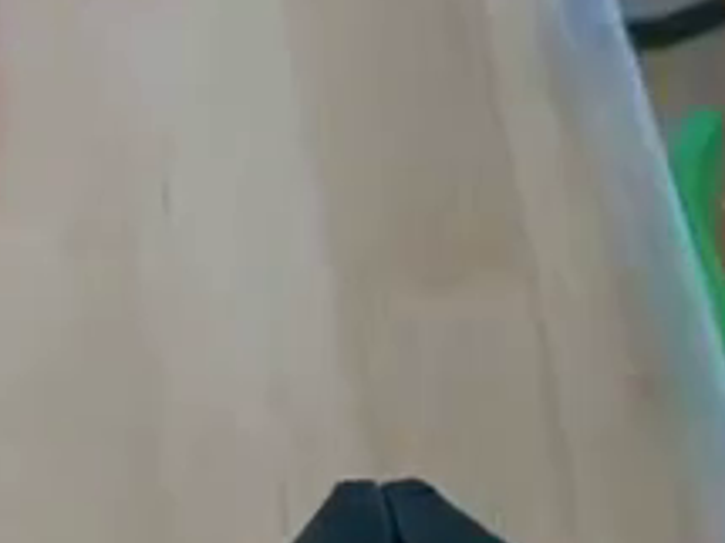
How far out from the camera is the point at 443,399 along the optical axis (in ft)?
0.843

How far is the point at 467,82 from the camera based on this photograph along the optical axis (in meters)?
0.268

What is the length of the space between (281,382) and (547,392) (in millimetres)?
62

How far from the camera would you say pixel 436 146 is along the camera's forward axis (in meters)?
0.266

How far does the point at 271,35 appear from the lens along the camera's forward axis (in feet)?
0.884

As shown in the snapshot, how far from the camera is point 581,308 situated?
0.261 metres

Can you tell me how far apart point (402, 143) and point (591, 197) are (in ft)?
0.151

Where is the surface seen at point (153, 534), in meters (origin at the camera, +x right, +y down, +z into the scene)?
(-0.050, 0.062, 0.251)

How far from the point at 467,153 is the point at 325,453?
3.09 inches

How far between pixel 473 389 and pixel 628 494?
4.2 cm

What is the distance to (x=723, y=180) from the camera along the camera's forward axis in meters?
0.261

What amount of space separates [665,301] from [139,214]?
125mm

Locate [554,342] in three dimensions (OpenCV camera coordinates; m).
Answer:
(0.044, 0.017, 0.259)

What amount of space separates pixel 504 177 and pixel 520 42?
1.30 inches

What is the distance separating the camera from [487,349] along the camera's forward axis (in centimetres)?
25.9

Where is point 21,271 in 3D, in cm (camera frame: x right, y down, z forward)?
(-8.3, 0.0, 26.0)

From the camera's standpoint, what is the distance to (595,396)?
25.8 cm

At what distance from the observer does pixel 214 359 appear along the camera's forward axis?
0.257 m
